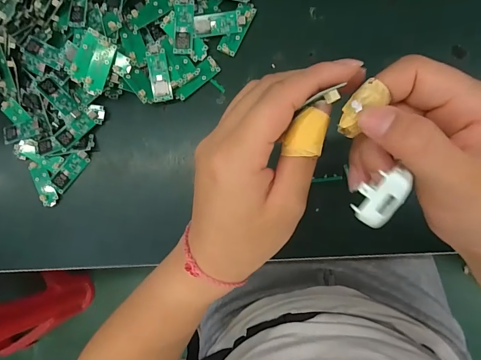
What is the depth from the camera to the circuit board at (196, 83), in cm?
31.5
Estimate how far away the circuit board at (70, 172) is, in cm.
33.8
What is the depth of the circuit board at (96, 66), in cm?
31.0
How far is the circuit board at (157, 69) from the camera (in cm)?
31.3
